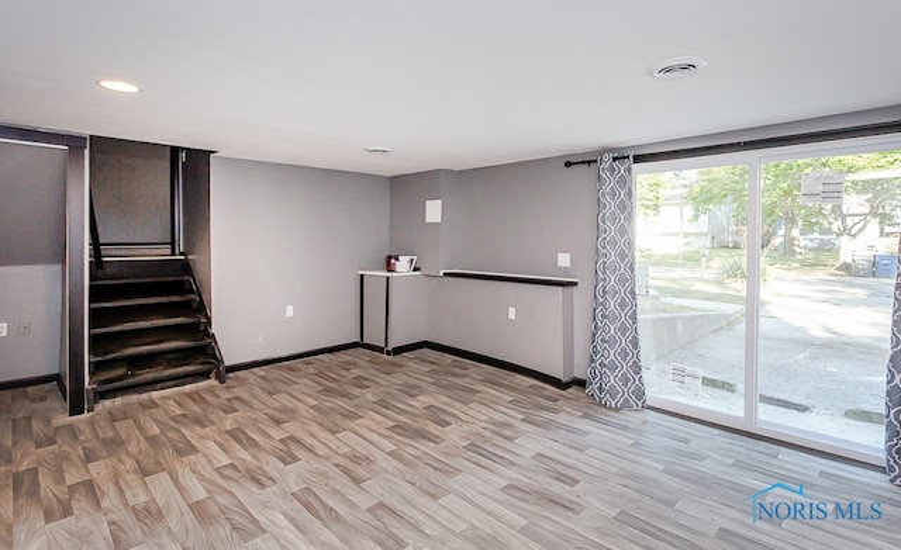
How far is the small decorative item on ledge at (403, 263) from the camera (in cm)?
564.5
